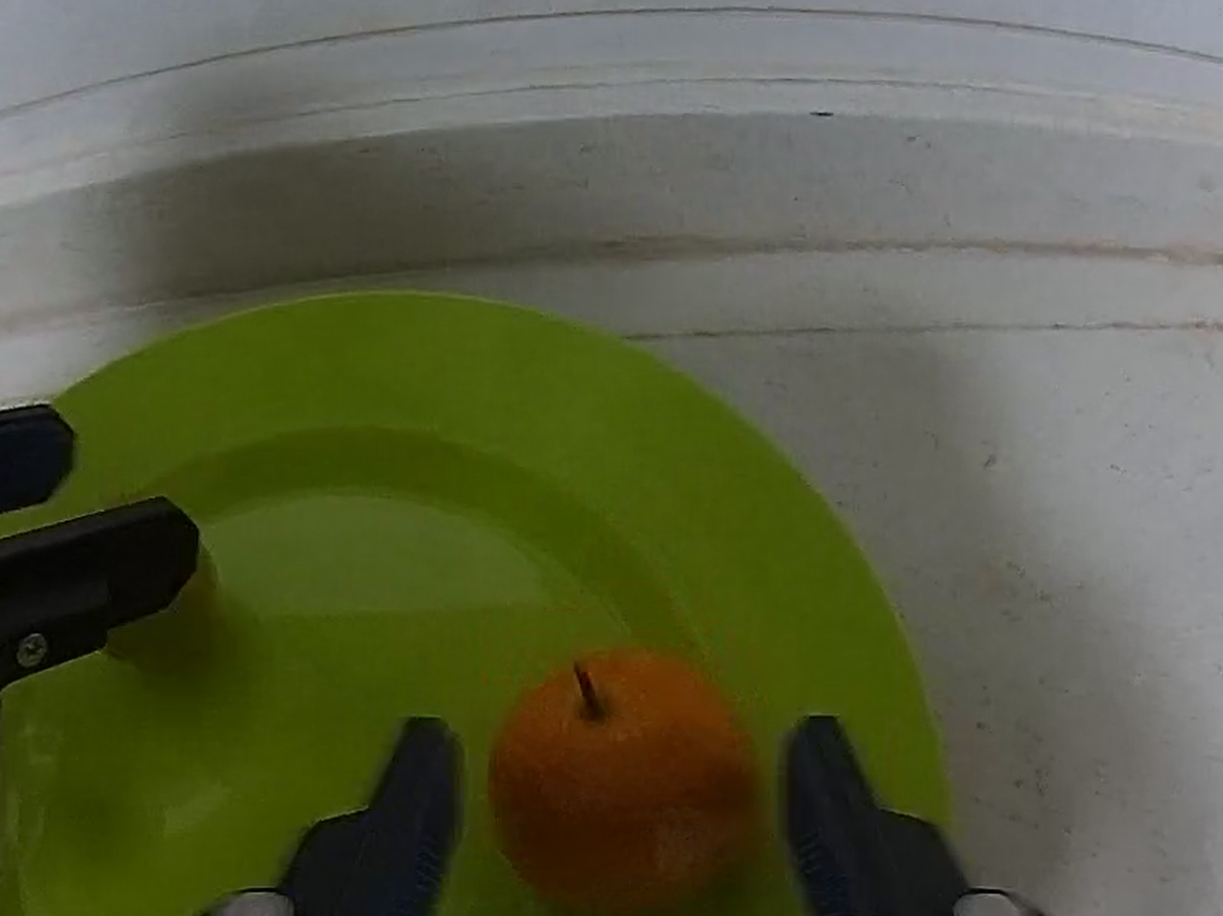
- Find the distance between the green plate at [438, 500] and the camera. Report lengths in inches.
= 7.4
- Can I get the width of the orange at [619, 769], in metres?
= 0.040
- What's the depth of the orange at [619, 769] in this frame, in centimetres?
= 12.6
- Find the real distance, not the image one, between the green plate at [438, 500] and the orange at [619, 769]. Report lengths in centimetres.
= 8.1
